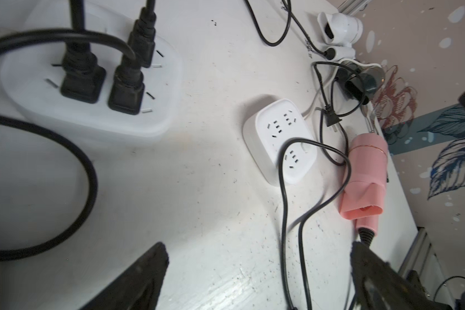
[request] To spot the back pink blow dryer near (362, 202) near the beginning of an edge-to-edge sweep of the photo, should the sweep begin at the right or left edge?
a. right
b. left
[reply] a.
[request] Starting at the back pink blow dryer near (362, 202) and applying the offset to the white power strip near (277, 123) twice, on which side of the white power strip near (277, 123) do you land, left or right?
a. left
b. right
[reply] a.
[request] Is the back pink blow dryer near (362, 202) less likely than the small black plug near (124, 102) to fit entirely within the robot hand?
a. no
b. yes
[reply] b.
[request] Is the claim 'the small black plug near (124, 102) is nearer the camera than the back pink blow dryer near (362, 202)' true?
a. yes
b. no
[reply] a.
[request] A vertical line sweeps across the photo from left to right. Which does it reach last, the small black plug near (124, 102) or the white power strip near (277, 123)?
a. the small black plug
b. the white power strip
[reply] b.
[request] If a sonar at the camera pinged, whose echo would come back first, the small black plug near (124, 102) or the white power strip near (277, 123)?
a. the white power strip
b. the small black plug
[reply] b.
